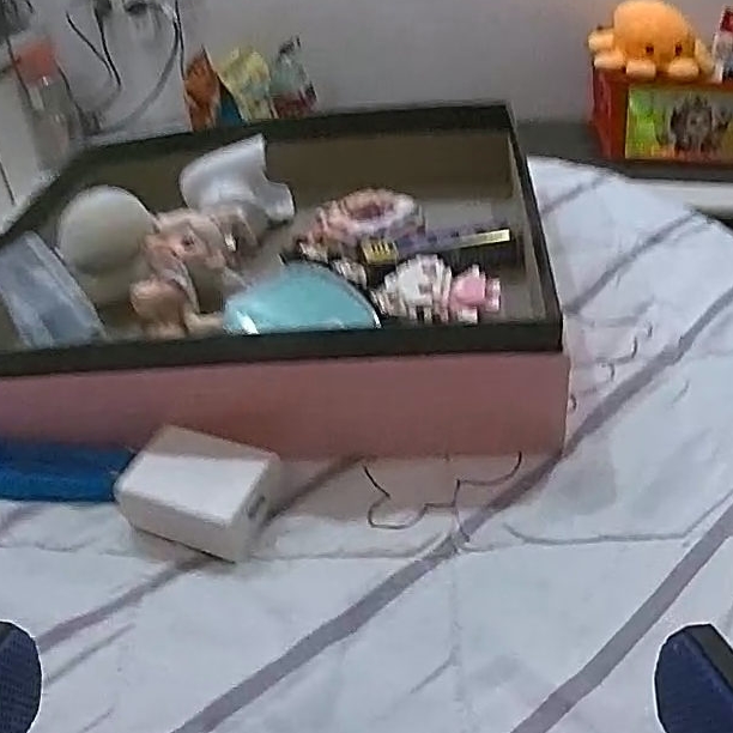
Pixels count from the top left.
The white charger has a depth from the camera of 255 mm.
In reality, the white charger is 55 mm wide.
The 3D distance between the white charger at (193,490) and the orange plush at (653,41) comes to 1118 mm.
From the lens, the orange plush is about 995 mm away.
